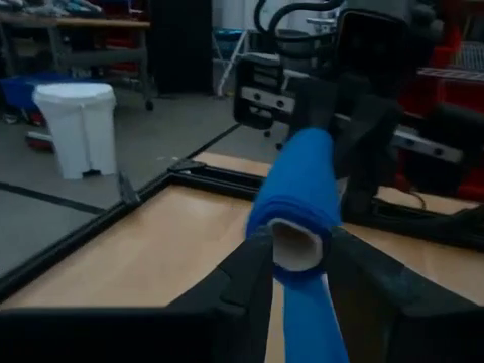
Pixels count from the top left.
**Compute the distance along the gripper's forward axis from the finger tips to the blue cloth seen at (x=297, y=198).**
1.6 centimeters

